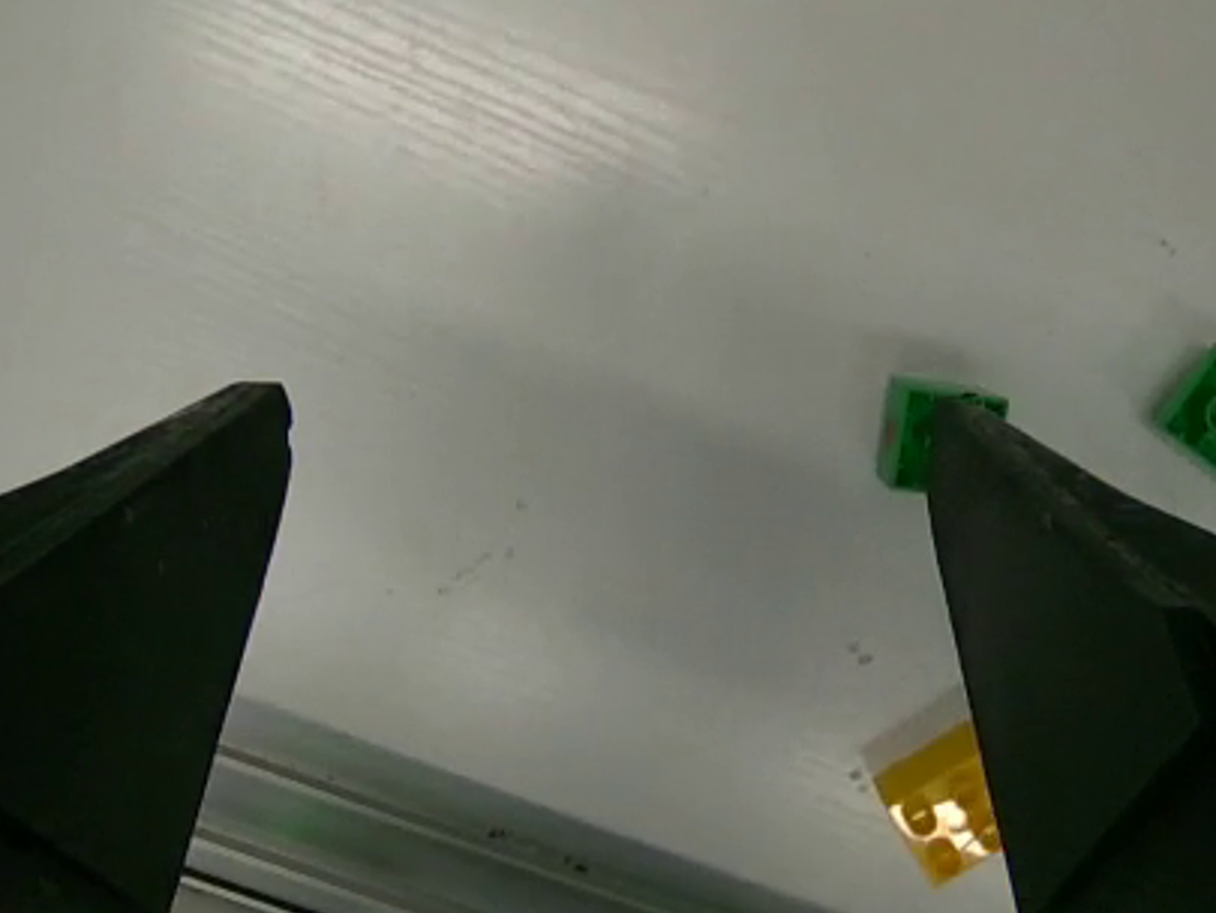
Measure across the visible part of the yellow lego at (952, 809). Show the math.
Real span ~ 3.7 cm
Edges: (919, 751), (981, 857)
Span in pixels = sqrt((981 - 919)**2 + (857 - 751)**2) = 123 px
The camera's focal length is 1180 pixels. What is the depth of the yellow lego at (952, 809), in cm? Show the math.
Depth = focal length * real span / span in pixels = 1180 * 3.7 / 123 = 35.5 cm
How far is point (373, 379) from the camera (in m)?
0.364
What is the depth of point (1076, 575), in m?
0.097
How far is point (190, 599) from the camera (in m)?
0.119
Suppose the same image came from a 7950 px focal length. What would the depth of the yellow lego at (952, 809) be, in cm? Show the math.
Depth = focal length * real span / span in pixels = 7950 * 3.7 / 123 = 239.1 cm
